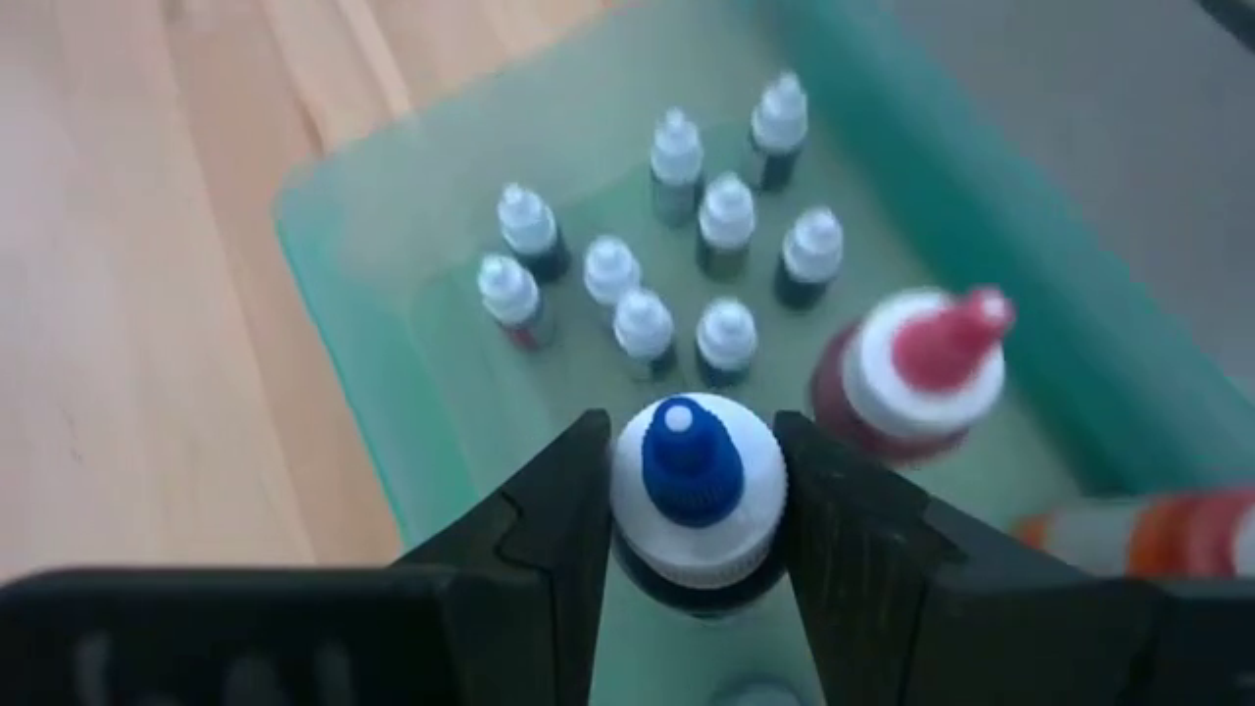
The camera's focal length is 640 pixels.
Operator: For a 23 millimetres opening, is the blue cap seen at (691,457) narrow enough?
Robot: yes
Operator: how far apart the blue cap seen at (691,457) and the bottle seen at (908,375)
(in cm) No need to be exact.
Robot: Roughly 6 centimetres.
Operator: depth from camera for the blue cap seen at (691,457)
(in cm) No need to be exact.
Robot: Its depth is about 8 centimetres.
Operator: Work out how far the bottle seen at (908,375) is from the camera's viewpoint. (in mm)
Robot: I'd say 118 millimetres.
